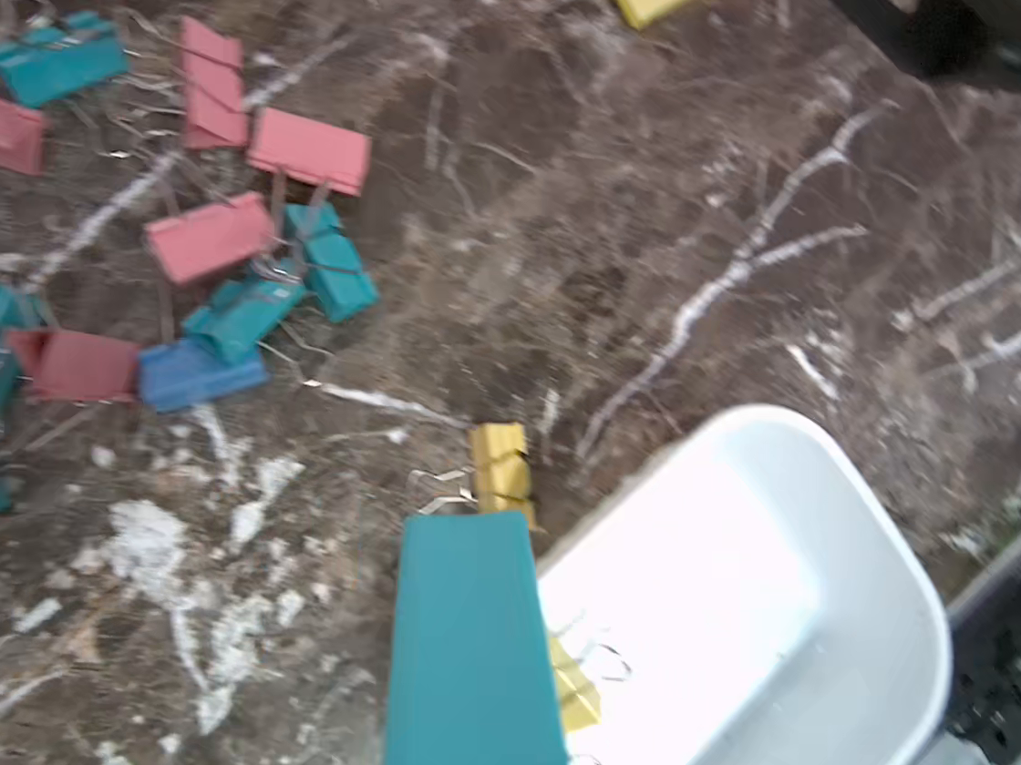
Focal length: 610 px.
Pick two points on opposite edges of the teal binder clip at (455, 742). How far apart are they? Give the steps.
Real size ≈ 2.2 cm
Edges: (385, 742), (562, 742)
Size in pixels = 562 - 385 = 177 px
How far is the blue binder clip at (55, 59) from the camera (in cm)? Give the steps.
Real size ≈ 5.1 cm
Edges: (4, 79), (117, 36)
Size in pixels = sqrt((117 - 4)^2 + (79 - 36)^2) = 121 px
Depth = focal length * real size / size in pixels = 610 * 5.1 / 121 = 25.7 cm
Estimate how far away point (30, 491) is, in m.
0.271
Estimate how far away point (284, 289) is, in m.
0.280
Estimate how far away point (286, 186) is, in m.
0.305
